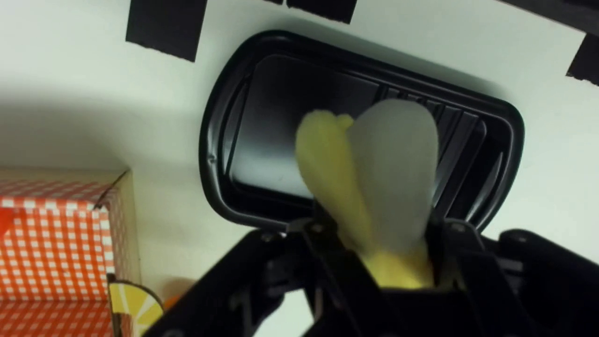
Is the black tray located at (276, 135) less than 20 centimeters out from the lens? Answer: No
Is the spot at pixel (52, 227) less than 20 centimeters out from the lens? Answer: No
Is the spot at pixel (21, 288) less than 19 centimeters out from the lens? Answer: No
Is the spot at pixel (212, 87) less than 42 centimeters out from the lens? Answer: Yes
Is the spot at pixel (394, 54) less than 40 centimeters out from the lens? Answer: Yes
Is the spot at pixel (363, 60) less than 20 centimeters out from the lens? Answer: No
